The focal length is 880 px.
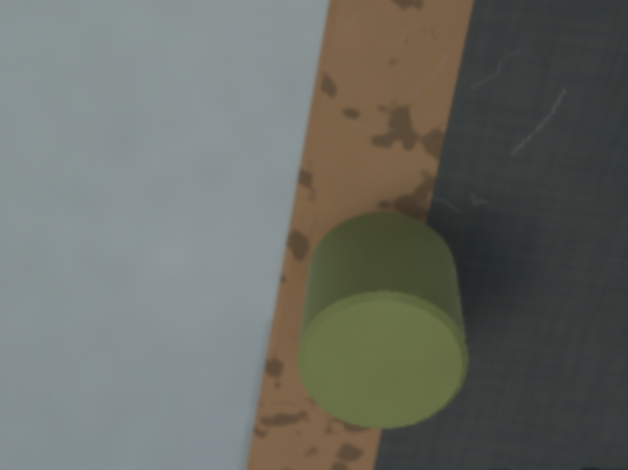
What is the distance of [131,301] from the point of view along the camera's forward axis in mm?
1291

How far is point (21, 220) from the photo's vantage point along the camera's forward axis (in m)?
1.239

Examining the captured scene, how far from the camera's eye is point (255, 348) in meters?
1.319

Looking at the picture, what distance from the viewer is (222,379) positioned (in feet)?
4.431

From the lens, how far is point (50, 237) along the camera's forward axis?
4.095 ft

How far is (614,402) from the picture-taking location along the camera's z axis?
9.28 inches

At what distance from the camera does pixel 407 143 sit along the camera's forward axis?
204mm
